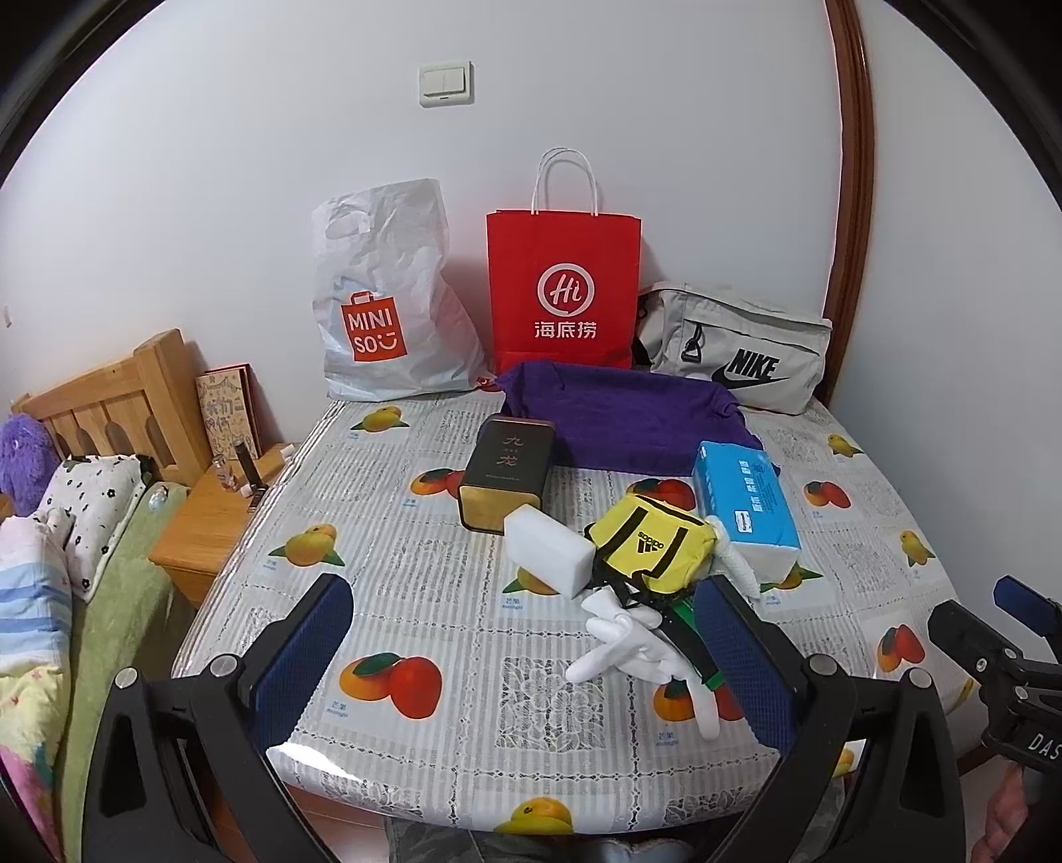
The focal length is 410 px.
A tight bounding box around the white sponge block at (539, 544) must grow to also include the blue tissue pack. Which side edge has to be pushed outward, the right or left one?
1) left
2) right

2)

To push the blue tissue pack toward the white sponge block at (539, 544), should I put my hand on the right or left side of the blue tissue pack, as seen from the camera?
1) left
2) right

2)

